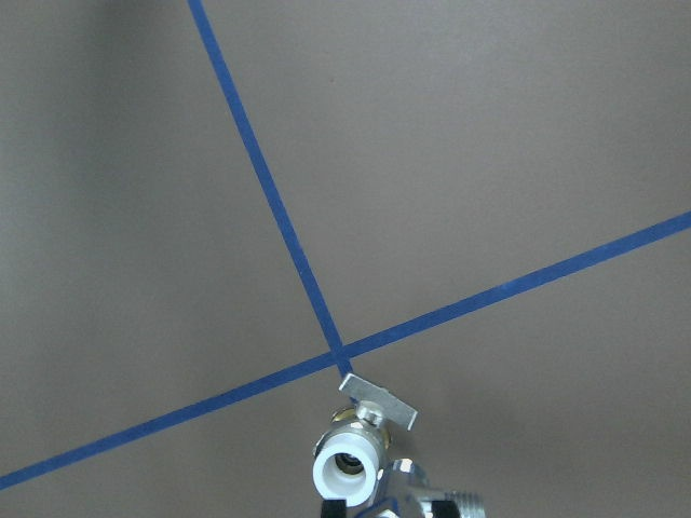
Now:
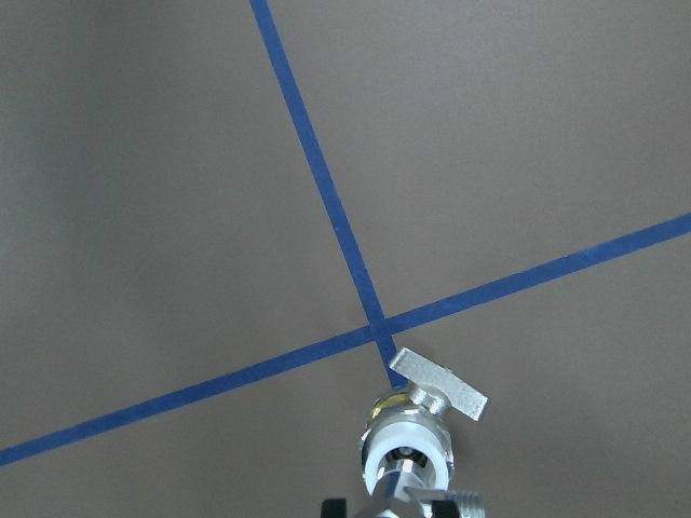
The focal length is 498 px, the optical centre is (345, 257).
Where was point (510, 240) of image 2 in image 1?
[442, 277]
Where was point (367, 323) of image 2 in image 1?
[329, 349]
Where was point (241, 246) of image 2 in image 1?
[224, 289]
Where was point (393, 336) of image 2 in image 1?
[350, 359]
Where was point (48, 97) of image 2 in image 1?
[61, 170]
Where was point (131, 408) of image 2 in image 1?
[141, 425]
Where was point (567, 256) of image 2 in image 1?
[488, 289]
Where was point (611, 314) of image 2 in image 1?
[526, 336]
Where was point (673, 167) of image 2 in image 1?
[572, 214]
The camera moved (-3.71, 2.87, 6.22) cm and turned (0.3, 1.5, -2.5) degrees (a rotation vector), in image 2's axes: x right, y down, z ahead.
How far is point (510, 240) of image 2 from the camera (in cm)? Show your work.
Same point in image 1: (442, 277)
Lens distortion: small
With the camera's turn undone = (442, 277) rotated by (-0.3, -1.5, 2.5) degrees = (428, 283)
Disparity in x = 428 − 510 = -82 px
Pixels from centre = 428 − 345 = 83 px
Depth = (focal length × move right − pixels from centre × move ahead) ÷ disparity = (498 × (-3.71) − 83 × 6.22) ÷ (-82) = (-1847.58 − 516.26) ÷ (-82) = -2363.84 ÷ (-82) = 28.8 cm
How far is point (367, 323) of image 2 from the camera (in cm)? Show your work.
Same point in image 1: (329, 349)
Lens distortion: small
With the camera's turn undone = (329, 349) rotated by (-0.3, -1.5, 2.5) degrees = (312, 351)
Disparity in x = 312 − 367 = -55 px
Pixels from centre = 312 − 345 = -33 px
Depth = (focal length × move right − pixels from centre × move ahead) ÷ disparity = (498 × (-3.71) − (-33) × 6.22) ÷ (-55) = (-1847.58 − (-205.26)) ÷ (-55) = -1642.32 ÷ (-55) = 29.9 cm
